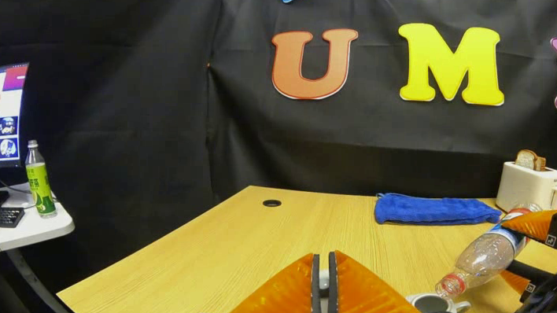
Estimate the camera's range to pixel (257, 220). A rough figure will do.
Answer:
56 cm
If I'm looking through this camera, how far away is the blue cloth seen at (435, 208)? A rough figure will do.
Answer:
51 cm
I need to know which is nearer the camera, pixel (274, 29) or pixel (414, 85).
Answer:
pixel (414, 85)
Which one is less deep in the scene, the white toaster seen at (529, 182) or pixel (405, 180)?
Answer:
the white toaster seen at (529, 182)
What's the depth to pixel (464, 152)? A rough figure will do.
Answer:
57 cm
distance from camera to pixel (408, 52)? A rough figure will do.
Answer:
63 cm
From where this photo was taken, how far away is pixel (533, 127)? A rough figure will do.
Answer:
45 cm
